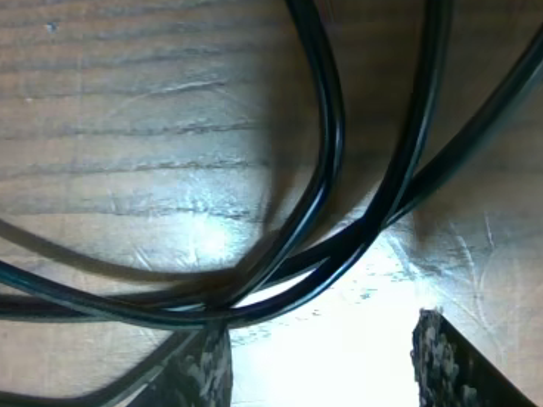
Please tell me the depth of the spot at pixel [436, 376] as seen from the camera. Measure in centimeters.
Looks like 8.7 centimeters.
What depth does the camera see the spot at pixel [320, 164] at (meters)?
The depth is 0.102 meters.
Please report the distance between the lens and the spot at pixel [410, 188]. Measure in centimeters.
Somewhere near 10.2 centimeters.
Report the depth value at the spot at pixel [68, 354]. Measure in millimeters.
Looks like 136 millimeters.
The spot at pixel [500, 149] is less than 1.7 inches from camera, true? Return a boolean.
false
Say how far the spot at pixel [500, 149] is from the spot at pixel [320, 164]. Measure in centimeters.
Roughly 3.8 centimeters.
